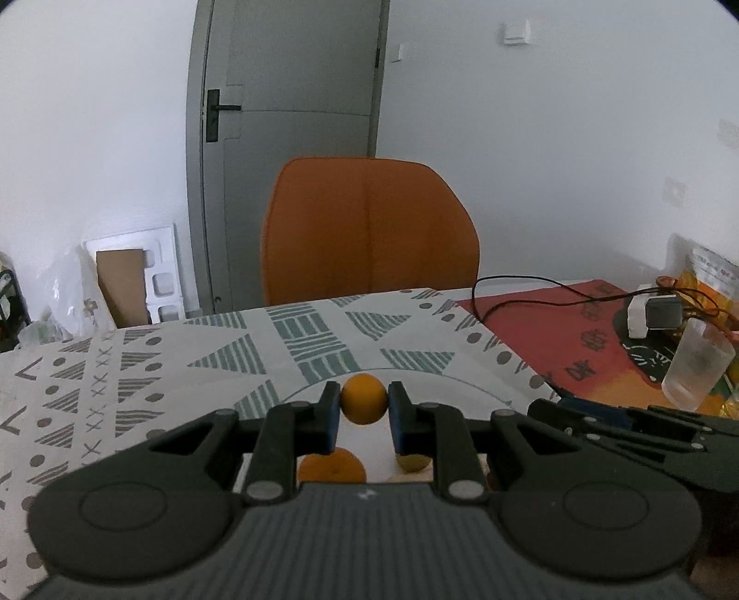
Prompt: The spot at column 268, row 345 or the spot at column 206, row 256, which one's closer? Format: JSON
Response: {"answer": "spot at column 268, row 345"}

Prompt: How far from the camera would you say the spot at column 533, row 345 is (cm)? Format: JSON
Response: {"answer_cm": 39.8}

Prompt: What's the range from the camera to the spot at column 439, row 29 (cm)? Format: JSON
Response: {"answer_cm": 96.2}

Prompt: I want to know how far the spot at column 195, row 188 is from the camera. (Unit: cm) Format: JSON
Response: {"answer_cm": 128.5}

Prompt: The spot at column 211, row 499 and the spot at column 268, row 345: distance (cm)? Format: JSON
Response: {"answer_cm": 29.7}

Prompt: The spot at column 229, row 255 is it farther from camera than the spot at column 211, row 499? Format: JSON
Response: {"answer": true}

Prompt: What's the length of the vector from the spot at column 439, row 29 to the spot at column 533, row 345 (cm)? Format: JSON
Response: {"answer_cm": 124.4}

